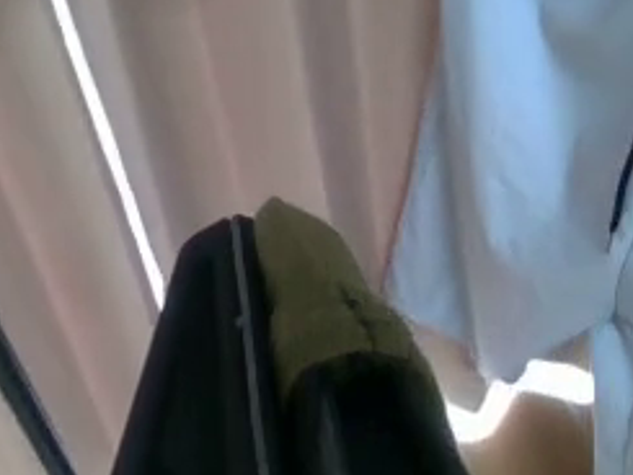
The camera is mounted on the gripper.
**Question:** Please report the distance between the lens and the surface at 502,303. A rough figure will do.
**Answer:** 31 in

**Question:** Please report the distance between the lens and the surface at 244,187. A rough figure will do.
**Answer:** 36 in

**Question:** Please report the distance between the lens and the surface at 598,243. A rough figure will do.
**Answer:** 24 in

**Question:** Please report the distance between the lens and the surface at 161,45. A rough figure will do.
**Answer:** 30 in

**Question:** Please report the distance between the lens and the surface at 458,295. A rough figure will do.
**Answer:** 41 in

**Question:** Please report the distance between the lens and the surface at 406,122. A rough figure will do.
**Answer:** 36 in

